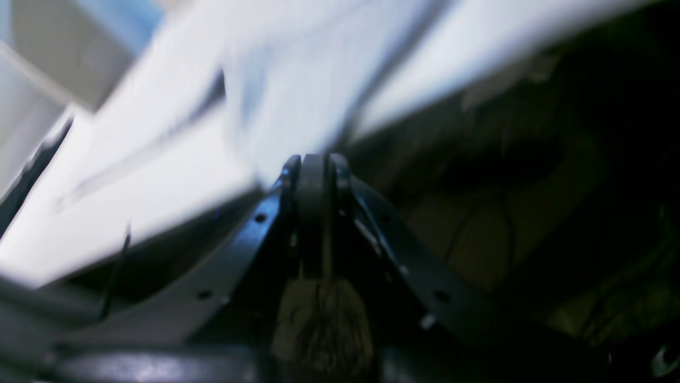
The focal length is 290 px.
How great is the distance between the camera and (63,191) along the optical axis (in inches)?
17.89

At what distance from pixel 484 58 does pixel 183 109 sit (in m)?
0.33

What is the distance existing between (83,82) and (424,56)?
37.91 inches

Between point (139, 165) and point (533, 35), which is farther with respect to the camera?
point (139, 165)

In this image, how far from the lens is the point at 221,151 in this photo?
261 millimetres

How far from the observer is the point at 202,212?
0.757 feet

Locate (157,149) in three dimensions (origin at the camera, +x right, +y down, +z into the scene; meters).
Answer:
(-0.216, -0.050, 0.341)

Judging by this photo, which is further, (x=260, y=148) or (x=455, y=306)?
(x=260, y=148)

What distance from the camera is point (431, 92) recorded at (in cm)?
16.7

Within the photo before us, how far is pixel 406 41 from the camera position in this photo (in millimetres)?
199

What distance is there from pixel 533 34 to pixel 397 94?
7.5 centimetres

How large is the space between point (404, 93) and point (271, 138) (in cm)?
10.7

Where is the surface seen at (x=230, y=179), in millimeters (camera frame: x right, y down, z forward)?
(-87, -10, 231)

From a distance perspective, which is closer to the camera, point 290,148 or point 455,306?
point 455,306

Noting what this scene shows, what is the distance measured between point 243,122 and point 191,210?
0.289 ft

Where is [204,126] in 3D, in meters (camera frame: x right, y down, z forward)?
(-0.143, -0.068, 0.305)

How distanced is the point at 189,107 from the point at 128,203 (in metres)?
0.12

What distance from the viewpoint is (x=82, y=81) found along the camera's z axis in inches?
30.10

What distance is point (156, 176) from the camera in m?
0.31

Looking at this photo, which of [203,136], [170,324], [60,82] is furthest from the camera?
[60,82]

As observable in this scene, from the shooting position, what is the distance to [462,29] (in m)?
0.18

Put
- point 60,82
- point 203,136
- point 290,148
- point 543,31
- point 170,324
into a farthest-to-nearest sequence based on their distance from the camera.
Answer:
point 60,82 > point 203,136 > point 290,148 > point 543,31 > point 170,324

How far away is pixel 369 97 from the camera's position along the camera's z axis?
19.1 cm
